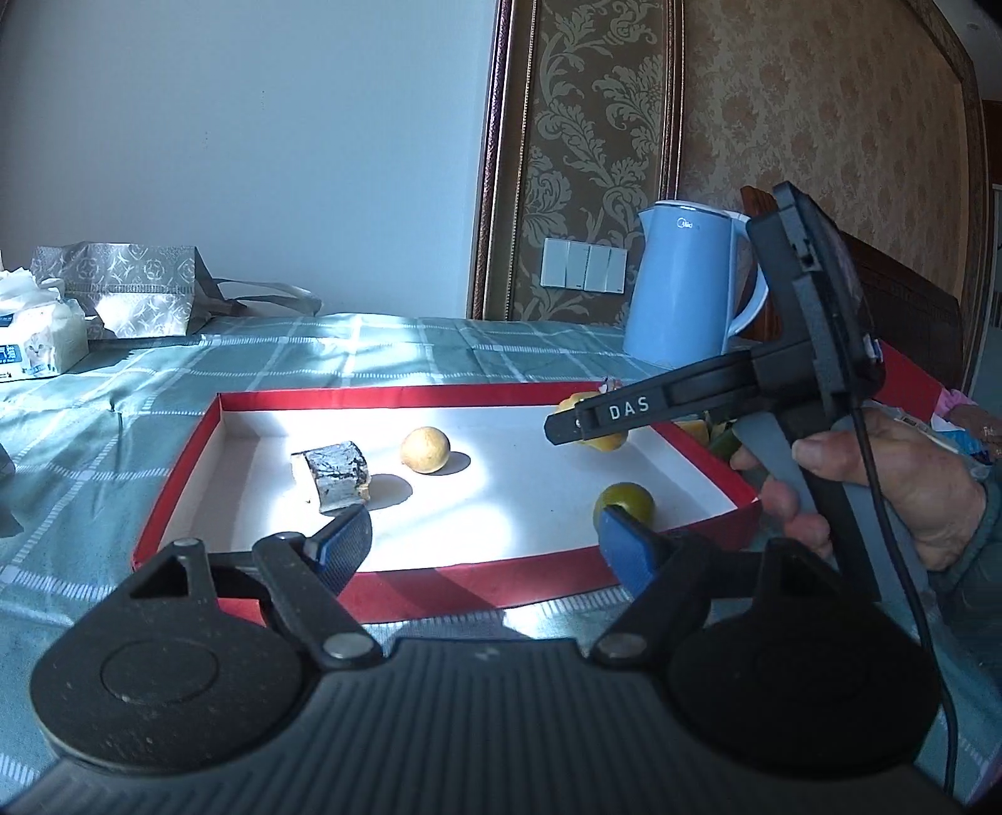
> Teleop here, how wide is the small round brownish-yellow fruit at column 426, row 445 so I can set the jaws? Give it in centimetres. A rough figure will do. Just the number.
3
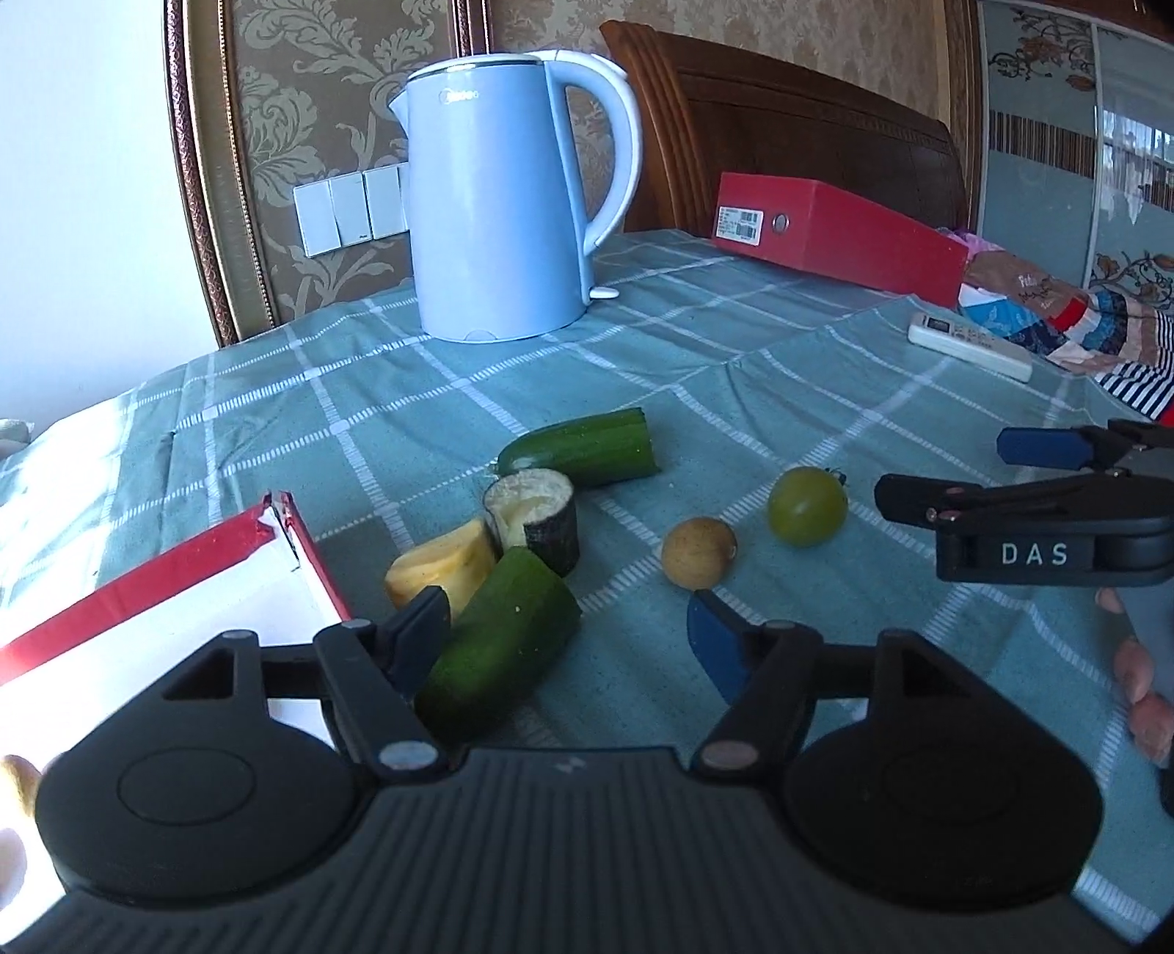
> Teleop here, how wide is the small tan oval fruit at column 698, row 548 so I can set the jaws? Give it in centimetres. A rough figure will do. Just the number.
3
